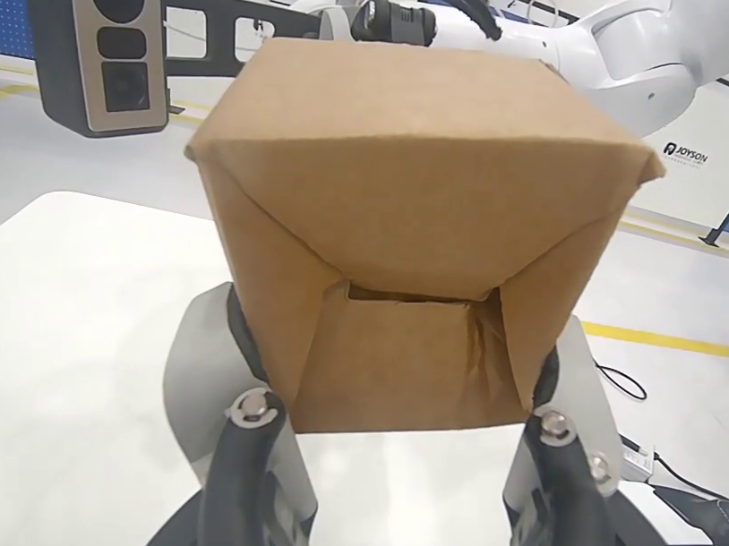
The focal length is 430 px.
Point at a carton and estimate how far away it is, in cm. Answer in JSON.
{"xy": [407, 144], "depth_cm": 7.0}
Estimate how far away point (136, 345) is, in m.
0.377
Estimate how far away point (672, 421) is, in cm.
151.0
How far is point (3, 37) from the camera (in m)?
2.258
